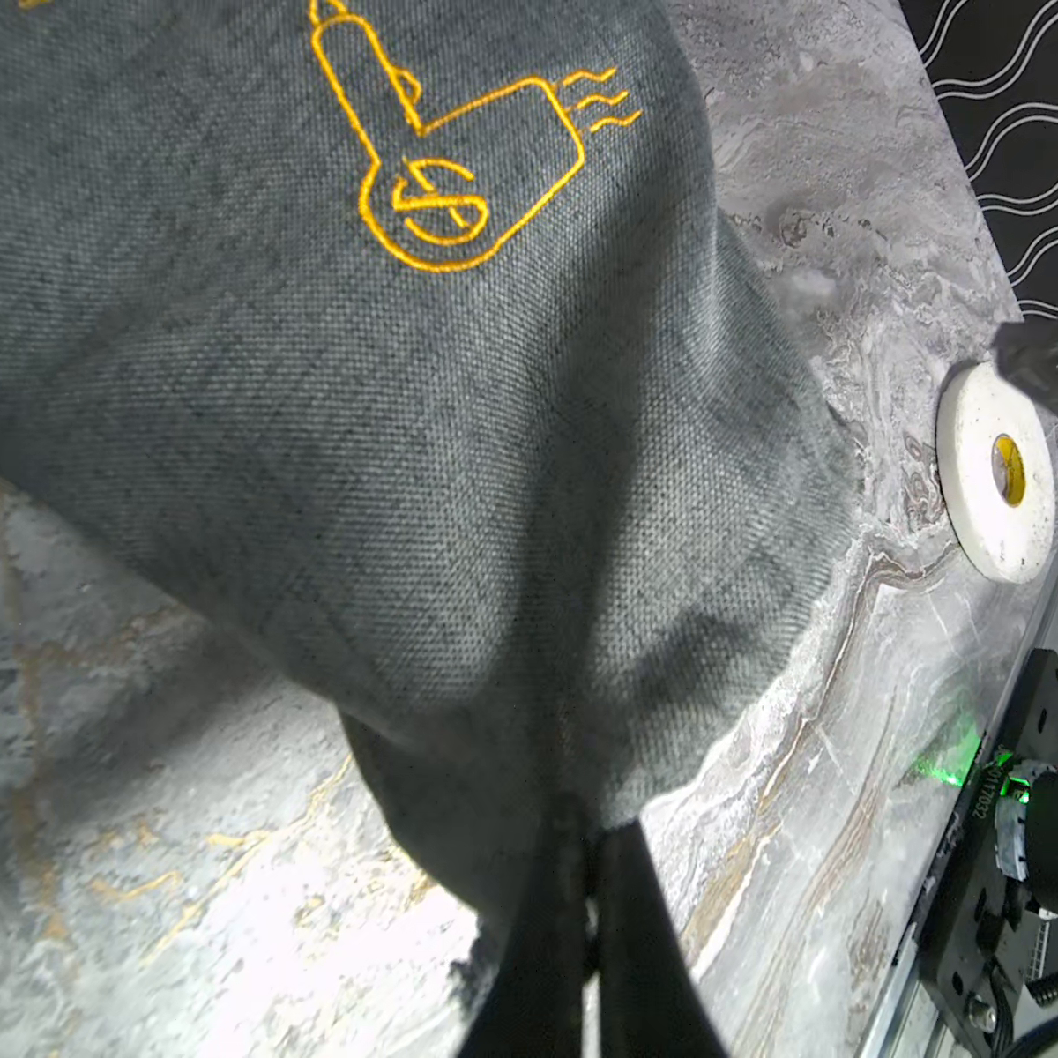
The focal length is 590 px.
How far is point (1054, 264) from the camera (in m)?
0.431
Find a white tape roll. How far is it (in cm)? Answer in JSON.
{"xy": [991, 443], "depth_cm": 34.8}
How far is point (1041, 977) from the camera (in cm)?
30.6
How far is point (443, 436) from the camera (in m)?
0.121
